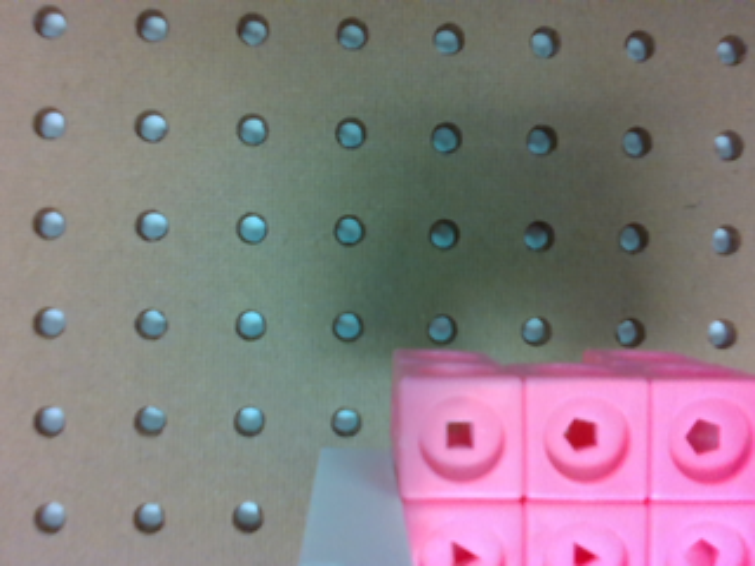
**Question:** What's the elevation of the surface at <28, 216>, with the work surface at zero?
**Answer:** 0.000 metres.

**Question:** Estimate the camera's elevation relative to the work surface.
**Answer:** 0.190 metres.

